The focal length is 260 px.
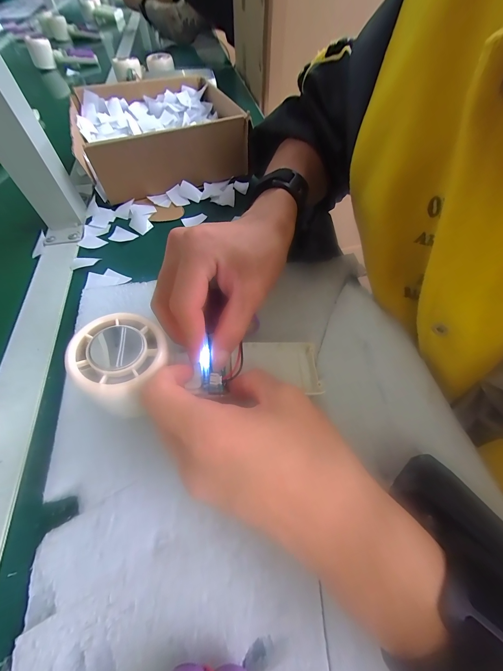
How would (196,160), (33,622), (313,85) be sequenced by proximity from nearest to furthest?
1. (33,622)
2. (313,85)
3. (196,160)

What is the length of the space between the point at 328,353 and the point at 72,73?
1.050m

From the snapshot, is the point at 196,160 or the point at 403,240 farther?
the point at 196,160

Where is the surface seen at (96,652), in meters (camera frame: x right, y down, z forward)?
(-0.076, 0.156, 0.126)

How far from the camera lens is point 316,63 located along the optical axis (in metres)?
0.258

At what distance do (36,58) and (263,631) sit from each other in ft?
4.056

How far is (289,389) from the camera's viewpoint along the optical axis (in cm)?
14.3

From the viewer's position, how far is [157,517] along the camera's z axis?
0.155 metres

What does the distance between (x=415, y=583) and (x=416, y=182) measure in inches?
9.65

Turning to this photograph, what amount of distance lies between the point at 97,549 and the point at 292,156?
352mm

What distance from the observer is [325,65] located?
25.5 centimetres

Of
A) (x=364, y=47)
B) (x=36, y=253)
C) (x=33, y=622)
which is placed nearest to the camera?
(x=33, y=622)

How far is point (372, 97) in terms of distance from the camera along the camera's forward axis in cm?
20.2

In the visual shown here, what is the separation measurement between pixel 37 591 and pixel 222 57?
1607 millimetres

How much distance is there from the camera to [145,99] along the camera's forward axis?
0.399 meters

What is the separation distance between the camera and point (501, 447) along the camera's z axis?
0.164 m

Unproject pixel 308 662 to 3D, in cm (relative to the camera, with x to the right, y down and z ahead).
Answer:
(2.8, 16.0, 12.5)

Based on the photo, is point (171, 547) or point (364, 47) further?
point (364, 47)

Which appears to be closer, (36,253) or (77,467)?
(77,467)

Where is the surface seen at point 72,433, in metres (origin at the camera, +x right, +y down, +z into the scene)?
(-0.124, 0.068, 0.177)

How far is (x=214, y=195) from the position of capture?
0.345 m

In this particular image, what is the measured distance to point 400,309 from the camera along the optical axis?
0.239 metres

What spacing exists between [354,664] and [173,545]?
0.105m
